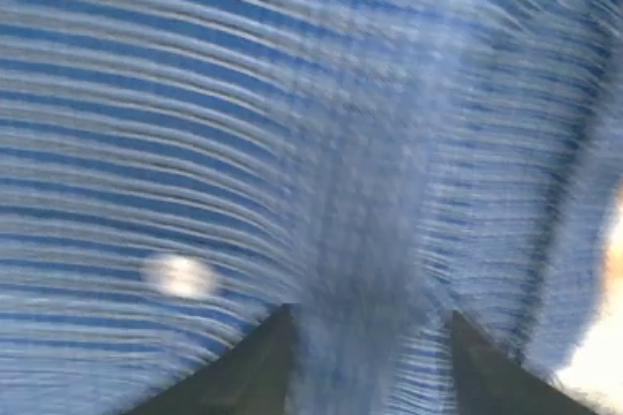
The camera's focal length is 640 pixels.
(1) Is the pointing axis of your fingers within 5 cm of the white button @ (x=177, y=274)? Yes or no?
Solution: No
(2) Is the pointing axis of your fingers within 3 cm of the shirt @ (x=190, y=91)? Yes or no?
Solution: No
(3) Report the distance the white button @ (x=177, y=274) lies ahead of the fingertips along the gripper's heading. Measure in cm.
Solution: 6.6 cm
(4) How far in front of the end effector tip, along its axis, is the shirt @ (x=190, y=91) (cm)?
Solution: 9.8 cm
